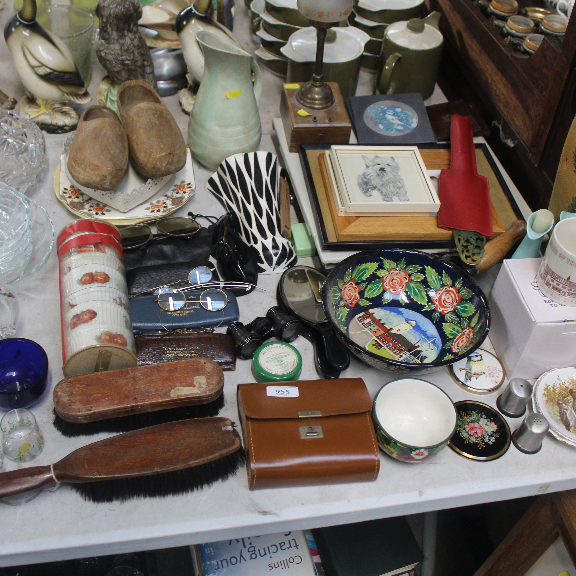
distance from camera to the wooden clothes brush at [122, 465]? 66.5 cm
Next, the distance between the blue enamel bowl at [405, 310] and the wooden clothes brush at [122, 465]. 36.2 cm
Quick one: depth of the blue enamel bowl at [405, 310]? 82.3 cm
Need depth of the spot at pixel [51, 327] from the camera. 81.5 cm
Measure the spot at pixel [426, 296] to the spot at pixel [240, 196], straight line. 26.0 cm
